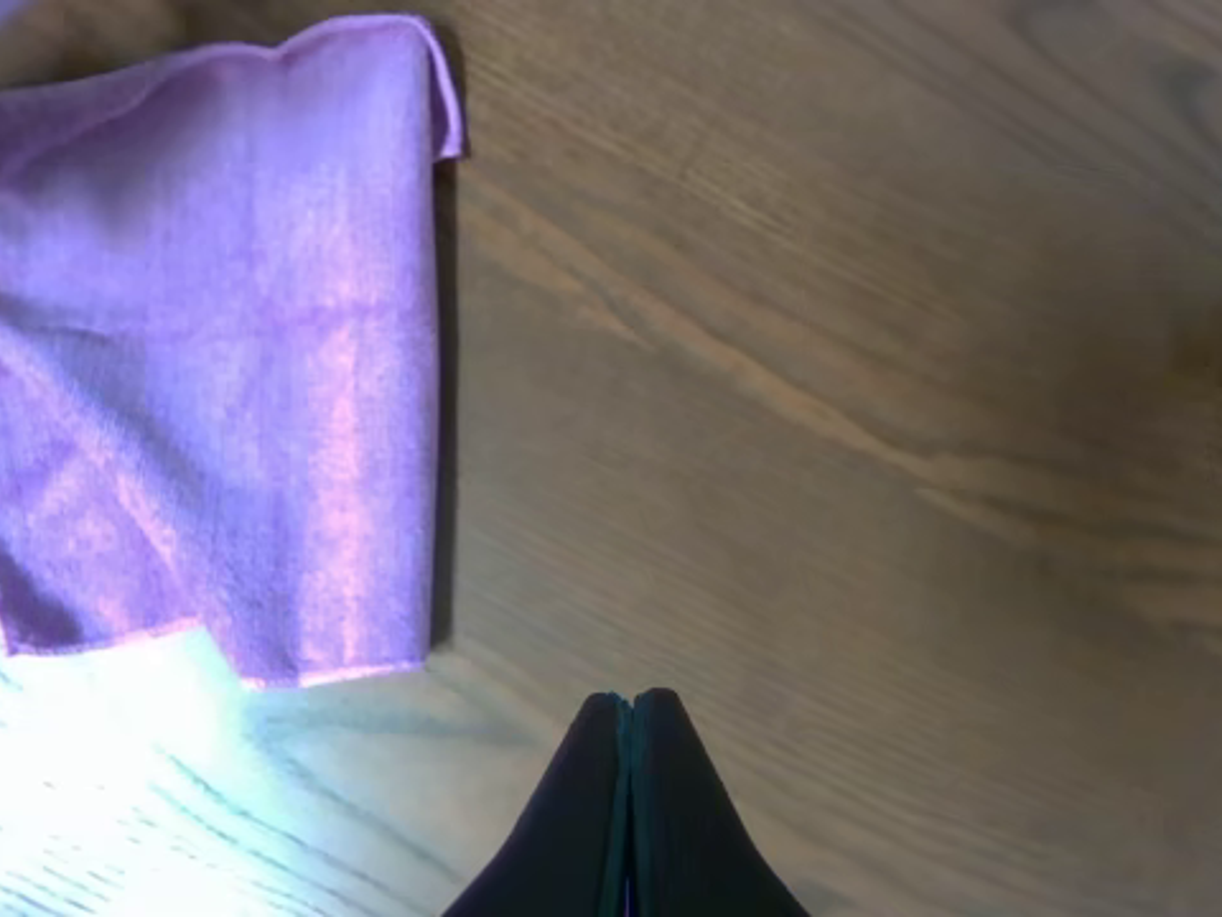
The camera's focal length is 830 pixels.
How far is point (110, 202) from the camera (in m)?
0.364
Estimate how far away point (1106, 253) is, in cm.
41.7
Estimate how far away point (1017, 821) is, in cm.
37.5
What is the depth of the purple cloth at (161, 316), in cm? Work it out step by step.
True size ≈ 26.1 cm
Edge pixels: (141, 635), (178, 53)
Apparent size = √((178 − 141)² + (635 − 53)²) = 583 px
Distance from the camera = focal length × true size ÷ apparent size = 830 × 26.1 ÷ 583 = 37.2 cm
